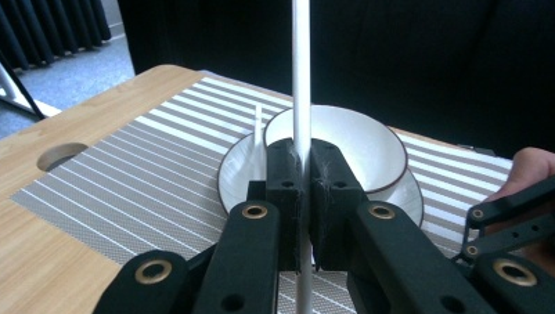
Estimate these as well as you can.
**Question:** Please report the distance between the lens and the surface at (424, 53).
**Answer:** 41.0 inches

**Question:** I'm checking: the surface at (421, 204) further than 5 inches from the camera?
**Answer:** yep

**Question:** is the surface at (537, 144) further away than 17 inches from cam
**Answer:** yep

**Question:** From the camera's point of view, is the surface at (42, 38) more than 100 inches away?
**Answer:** nope

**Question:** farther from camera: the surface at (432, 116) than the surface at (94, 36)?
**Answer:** nope

